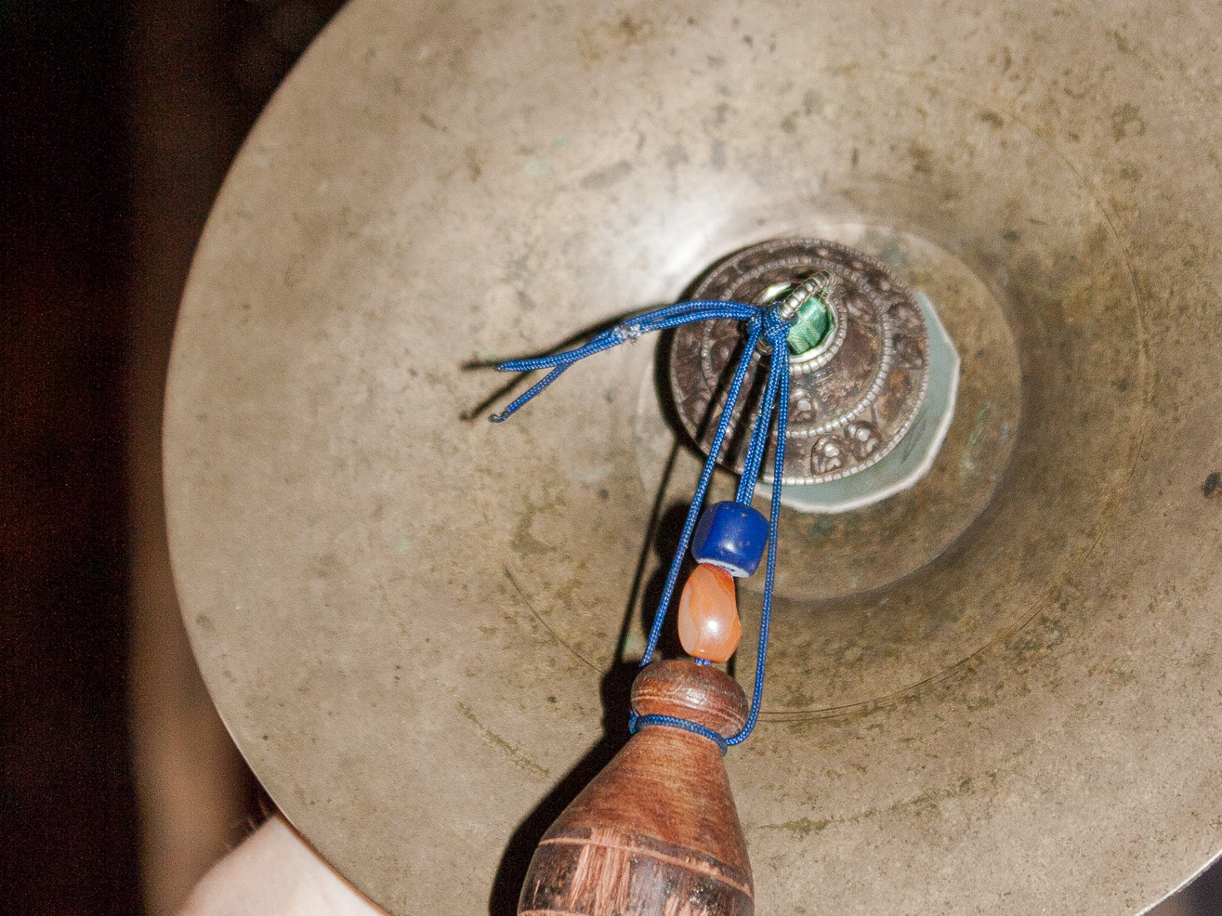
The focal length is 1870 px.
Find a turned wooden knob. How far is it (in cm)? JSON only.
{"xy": [644, 884], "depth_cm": 25.4}
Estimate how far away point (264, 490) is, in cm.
29.8
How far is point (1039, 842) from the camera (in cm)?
27.0
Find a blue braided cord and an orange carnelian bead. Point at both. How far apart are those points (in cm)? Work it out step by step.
Blue braided cord: pixel (750, 475), depth ≈ 29.5 cm
Orange carnelian bead: pixel (708, 614), depth ≈ 28.0 cm
Offset in the image plane ≈ 2.1 cm
Depth offset = 29.5 - 28.0 = 1.5 cm
Straight-line distance = √(offset in the image plane² + depth offset²) = √(2.1² + 1.5²) = 2.6 cm
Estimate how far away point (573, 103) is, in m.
0.321
